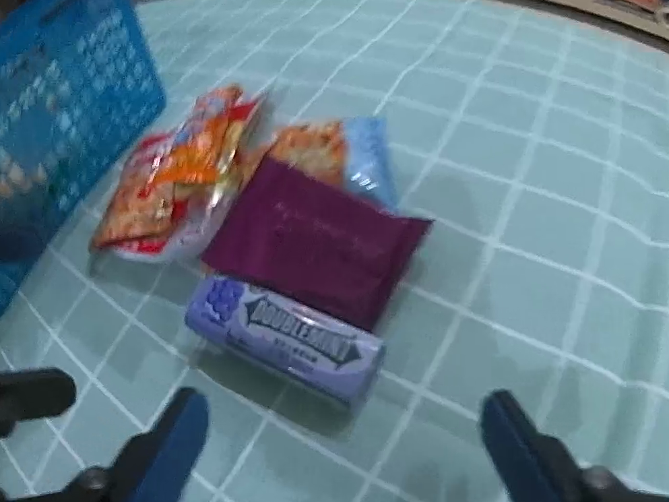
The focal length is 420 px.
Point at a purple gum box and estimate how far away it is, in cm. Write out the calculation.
Position in the image: (285, 346)
Edges: (268, 371), (299, 304)
Size in pixels = √((299 - 268)² + (371 - 304)²) = 74 px
Real size ≈ 2.6 cm
Depth = focal length × real size / size in pixels = 420 × 2.6 / 74 = 14.8 cm
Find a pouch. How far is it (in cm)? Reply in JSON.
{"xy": [319, 247], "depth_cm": 15.1}
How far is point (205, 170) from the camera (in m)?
0.178
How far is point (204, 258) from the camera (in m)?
0.156
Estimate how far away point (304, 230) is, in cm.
15.3
